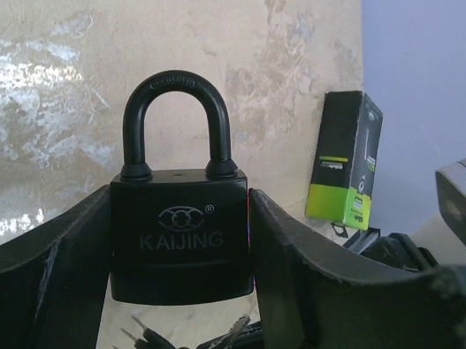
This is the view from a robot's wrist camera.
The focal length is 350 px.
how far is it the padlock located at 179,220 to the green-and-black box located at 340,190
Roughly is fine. 379 millimetres.
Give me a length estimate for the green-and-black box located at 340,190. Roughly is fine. 182 millimetres.
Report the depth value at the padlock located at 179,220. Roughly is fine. 125 millimetres.
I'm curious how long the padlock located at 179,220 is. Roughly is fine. 86 millimetres.
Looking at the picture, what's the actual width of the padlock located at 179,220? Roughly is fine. 51 millimetres.
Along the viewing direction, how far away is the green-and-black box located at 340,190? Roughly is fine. 451 millimetres.
